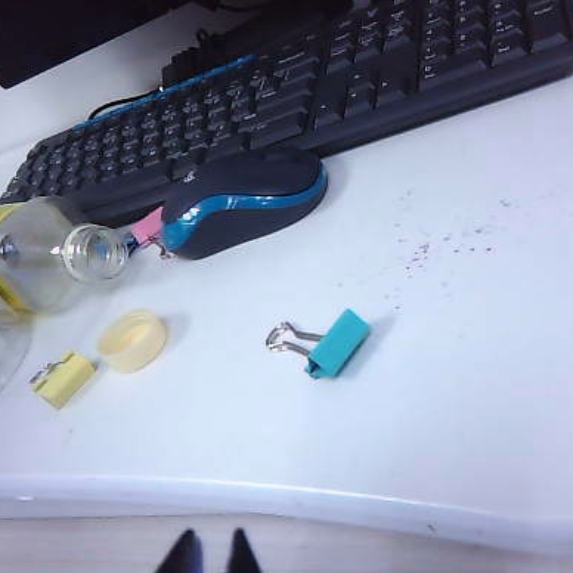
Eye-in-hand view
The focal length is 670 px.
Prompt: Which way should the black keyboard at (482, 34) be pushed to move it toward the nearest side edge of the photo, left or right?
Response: right

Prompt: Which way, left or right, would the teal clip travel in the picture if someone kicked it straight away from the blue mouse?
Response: right

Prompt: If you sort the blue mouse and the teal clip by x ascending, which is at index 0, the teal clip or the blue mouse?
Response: the blue mouse

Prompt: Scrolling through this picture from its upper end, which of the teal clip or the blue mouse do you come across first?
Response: the blue mouse

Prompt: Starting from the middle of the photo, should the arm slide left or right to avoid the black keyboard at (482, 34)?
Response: left

